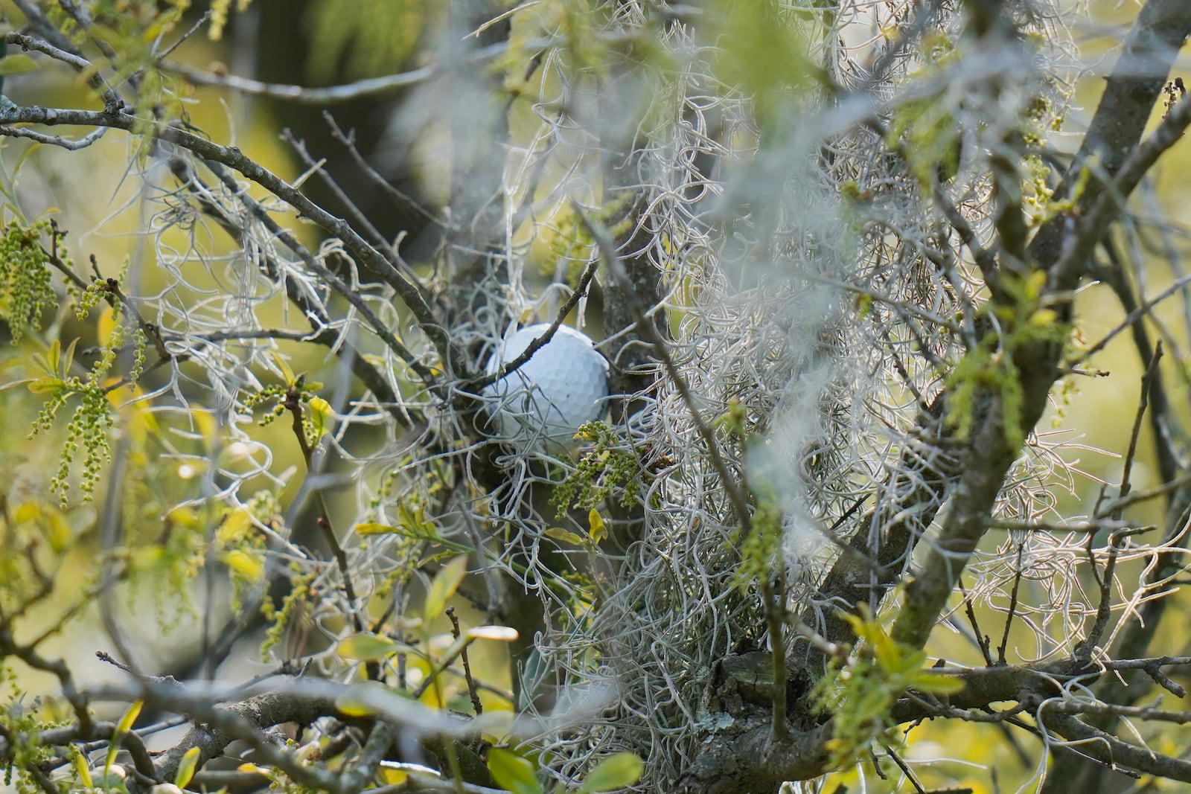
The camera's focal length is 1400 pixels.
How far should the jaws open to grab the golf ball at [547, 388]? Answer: 4.2 cm or so.
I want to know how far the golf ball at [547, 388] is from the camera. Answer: Around 44.7 cm.
